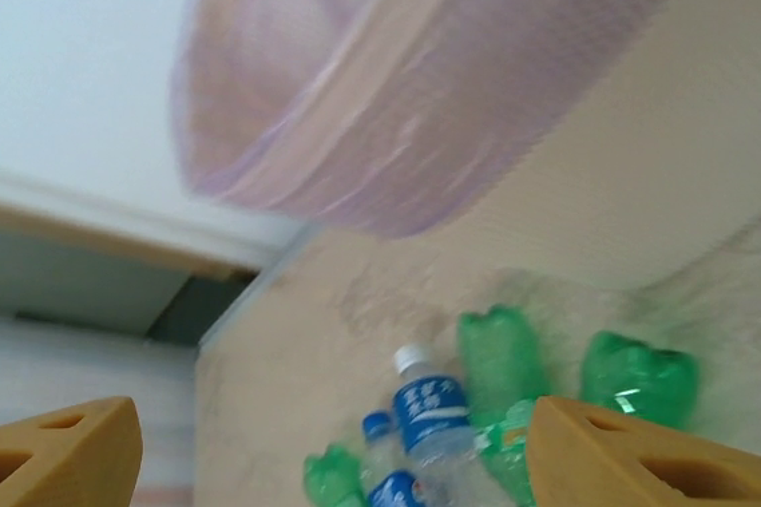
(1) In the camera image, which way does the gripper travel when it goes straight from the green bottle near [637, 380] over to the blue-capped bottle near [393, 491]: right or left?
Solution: left
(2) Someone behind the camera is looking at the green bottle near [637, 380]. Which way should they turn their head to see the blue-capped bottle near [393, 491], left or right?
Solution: left
